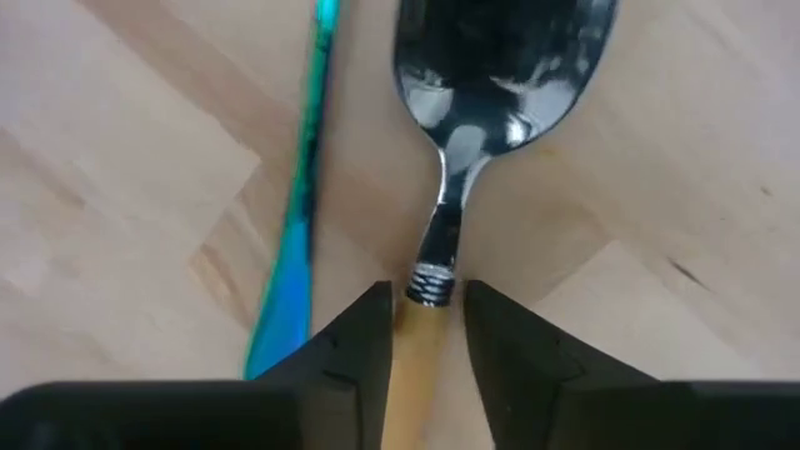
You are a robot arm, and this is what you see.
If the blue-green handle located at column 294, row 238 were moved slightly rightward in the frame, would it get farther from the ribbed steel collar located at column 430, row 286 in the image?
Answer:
No
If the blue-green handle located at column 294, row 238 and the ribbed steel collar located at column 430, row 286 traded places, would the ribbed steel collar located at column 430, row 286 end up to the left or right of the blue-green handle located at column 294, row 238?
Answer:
Left
